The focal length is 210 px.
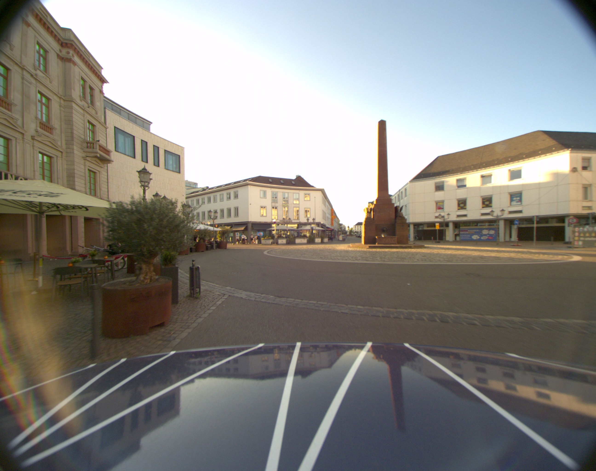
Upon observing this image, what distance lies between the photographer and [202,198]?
156 feet

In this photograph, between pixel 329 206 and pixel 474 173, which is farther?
pixel 329 206

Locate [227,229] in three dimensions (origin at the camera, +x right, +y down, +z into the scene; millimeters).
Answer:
(-8544, -943, 25046)

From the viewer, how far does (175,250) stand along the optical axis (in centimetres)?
388

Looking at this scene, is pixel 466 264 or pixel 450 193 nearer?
pixel 466 264

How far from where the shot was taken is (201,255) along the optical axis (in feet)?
59.7

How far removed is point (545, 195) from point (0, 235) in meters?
53.1

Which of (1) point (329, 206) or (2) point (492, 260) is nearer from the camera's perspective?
(2) point (492, 260)

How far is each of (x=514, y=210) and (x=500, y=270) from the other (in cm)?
3375

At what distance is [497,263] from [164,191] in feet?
108

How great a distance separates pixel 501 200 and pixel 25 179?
50630 mm

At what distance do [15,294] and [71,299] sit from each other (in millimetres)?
2078

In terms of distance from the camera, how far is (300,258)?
1331cm

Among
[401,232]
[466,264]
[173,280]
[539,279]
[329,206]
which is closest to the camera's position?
[173,280]

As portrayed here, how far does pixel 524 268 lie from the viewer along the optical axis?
831 cm

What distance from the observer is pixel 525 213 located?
2976 centimetres

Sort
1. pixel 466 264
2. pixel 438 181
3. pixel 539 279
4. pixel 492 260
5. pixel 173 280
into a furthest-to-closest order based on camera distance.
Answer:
pixel 438 181
pixel 492 260
pixel 466 264
pixel 539 279
pixel 173 280

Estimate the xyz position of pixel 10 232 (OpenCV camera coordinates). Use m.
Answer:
(-17.15, -0.33, 12.44)

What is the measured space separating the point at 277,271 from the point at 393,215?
44.1ft

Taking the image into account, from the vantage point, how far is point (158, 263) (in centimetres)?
347

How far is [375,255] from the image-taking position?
44.5 feet

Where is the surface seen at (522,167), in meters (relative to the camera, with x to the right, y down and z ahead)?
(31.89, -10.11, 29.93)

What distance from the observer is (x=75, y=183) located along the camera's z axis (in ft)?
52.3
